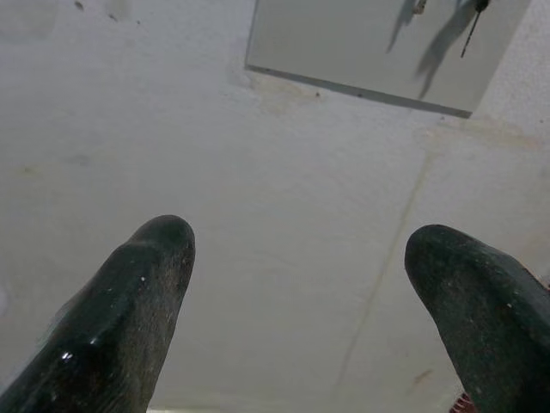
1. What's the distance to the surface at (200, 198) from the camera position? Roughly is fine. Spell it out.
four hundred ninety-one millimetres
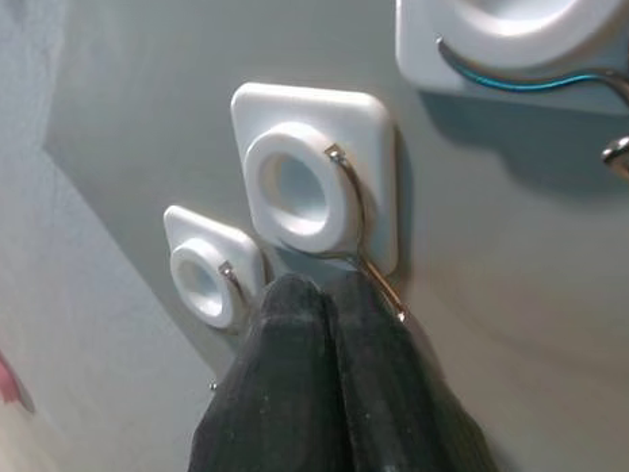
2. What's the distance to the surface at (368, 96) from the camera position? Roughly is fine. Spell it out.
one hundred millimetres
